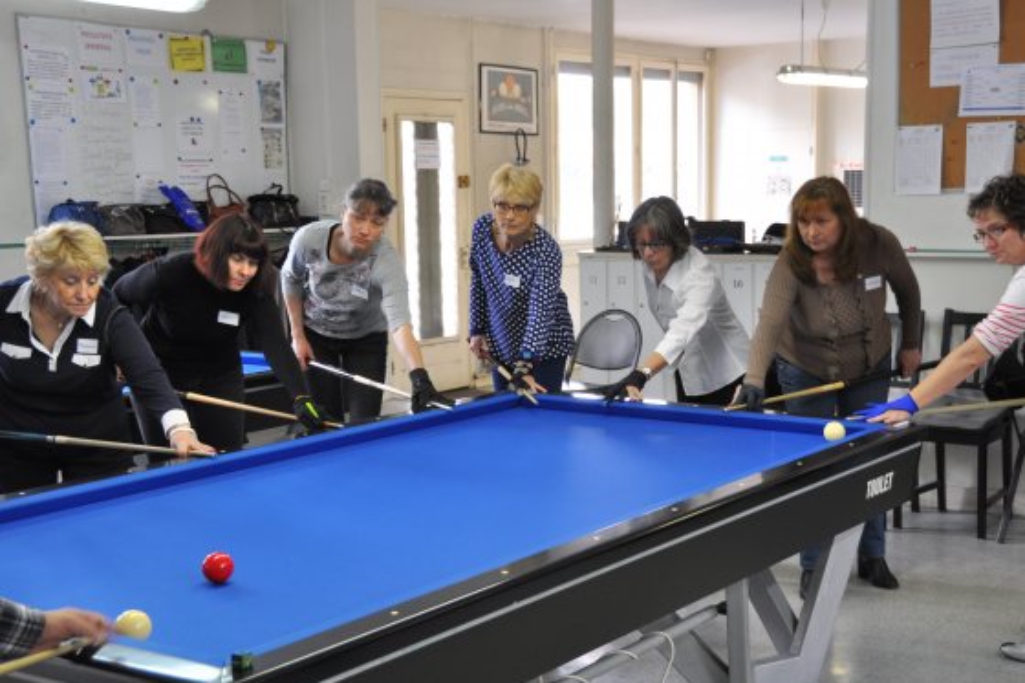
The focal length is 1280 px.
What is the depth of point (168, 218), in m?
6.53
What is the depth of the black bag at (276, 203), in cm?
693.8
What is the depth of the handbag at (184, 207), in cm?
662.9
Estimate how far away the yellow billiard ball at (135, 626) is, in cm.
173.4
